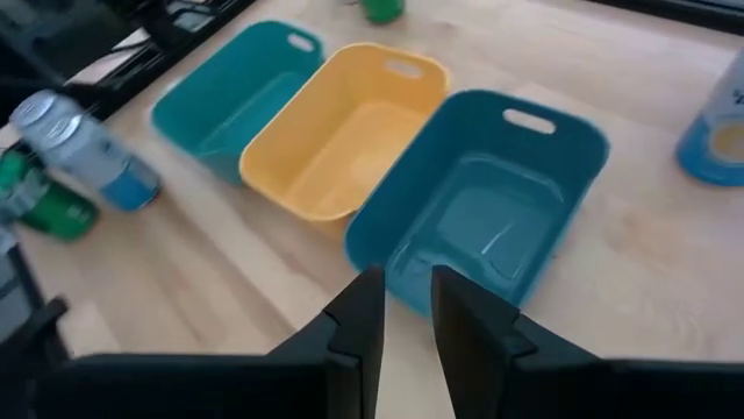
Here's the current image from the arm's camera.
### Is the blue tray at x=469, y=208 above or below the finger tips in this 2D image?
above

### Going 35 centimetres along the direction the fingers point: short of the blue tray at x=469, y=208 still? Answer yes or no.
no

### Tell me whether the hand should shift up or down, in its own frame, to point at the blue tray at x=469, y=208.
down

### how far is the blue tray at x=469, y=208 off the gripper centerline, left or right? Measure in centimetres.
right 8.3

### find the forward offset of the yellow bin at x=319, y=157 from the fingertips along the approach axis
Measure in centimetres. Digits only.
34.9

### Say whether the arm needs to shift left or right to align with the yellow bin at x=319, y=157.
left

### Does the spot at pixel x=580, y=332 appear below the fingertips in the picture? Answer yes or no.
yes

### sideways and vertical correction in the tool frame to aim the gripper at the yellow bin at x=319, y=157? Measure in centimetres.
left 7.6, then down 4.1

